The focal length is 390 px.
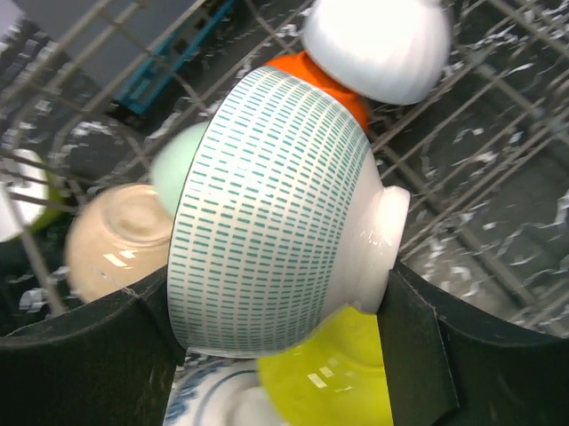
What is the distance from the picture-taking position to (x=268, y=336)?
0.392ft

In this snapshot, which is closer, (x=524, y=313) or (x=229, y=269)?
(x=229, y=269)

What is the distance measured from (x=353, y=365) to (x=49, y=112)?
1.798ft

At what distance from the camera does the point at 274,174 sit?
10.8 centimetres

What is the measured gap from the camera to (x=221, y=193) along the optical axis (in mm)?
104

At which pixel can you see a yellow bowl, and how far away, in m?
(328,374), 0.208 m

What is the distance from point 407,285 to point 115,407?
7.5cm

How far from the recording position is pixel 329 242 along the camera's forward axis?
0.376 feet

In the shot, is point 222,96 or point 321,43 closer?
point 321,43

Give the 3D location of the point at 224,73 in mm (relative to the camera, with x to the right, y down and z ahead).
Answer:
(-71, -166, 463)

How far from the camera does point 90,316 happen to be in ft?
0.284

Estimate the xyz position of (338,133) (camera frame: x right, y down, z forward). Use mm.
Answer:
(17, -25, 122)

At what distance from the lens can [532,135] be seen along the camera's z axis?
1.098ft

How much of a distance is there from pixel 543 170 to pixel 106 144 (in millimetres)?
492

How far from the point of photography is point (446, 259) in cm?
34.0

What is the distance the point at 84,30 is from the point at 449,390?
574mm

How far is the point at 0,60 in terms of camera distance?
609 mm

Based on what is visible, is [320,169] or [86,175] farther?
[86,175]
